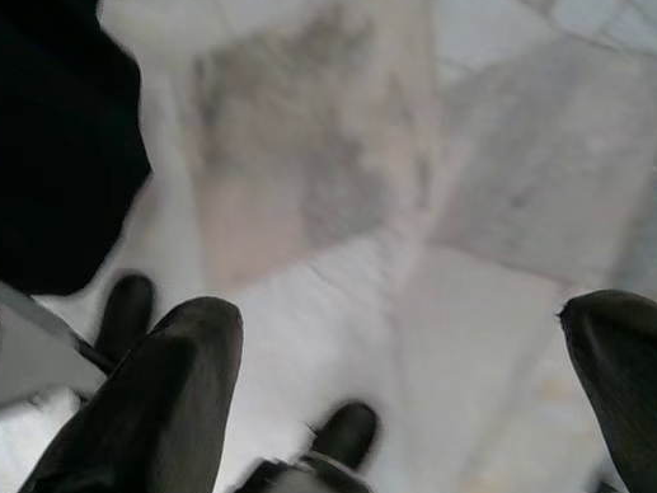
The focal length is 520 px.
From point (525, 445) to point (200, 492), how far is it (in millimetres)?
618

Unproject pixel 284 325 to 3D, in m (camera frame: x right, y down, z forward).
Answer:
(-0.055, 0.099, 0.637)

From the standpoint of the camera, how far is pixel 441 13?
690 millimetres

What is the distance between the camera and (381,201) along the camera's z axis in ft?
2.141

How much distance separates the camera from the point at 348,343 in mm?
630

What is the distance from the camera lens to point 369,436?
0.604 meters

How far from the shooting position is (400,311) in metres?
0.631

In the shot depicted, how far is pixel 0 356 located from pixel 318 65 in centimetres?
50.2

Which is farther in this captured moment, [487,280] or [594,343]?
[487,280]

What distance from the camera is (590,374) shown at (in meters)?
0.092

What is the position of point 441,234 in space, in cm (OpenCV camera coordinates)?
(14.1, -1.5, 64.2)

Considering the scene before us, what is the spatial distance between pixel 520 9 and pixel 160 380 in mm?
753

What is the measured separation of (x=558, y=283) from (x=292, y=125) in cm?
39.0

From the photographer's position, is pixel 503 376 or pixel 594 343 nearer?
pixel 594 343

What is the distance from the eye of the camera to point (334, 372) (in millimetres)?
626

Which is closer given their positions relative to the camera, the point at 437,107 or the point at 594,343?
the point at 594,343

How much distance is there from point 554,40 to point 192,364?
2.419 feet

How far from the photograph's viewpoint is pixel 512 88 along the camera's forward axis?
0.666 meters

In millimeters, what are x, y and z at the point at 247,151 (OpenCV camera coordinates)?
(-106, -123, 673)

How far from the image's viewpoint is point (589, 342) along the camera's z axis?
0.091 metres

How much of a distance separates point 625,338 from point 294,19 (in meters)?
0.707
